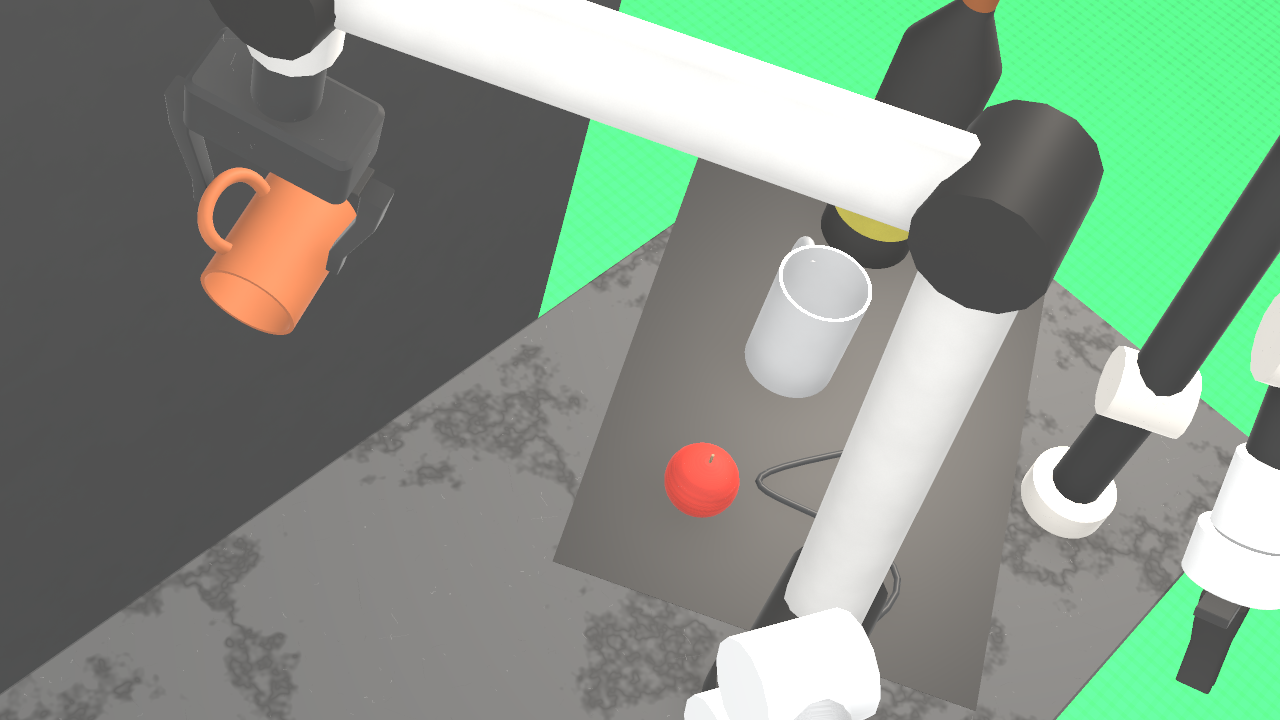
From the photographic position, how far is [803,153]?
833 mm

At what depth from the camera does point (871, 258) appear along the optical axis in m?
1.56

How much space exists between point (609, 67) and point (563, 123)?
1125mm

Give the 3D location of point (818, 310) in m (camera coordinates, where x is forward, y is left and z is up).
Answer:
(1.487, -0.156, 0.043)

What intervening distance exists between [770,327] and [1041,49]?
2.03 metres

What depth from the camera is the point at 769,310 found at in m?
1.42

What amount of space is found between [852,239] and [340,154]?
2.158 feet

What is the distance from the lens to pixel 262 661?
4.044 ft

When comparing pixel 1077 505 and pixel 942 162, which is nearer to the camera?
pixel 942 162

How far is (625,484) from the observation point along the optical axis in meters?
1.38

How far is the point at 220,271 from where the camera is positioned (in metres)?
1.15

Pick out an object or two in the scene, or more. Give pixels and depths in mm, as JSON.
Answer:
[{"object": "mug", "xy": [802, 338], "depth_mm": 1404}]

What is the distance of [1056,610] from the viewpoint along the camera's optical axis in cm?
139.9

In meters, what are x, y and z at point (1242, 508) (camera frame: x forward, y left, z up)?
(0.995, -0.352, -0.087)

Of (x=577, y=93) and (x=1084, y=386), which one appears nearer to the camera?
(x=577, y=93)

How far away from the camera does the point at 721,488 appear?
4.403ft

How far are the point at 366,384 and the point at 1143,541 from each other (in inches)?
38.15

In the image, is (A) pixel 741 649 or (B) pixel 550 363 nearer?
(A) pixel 741 649
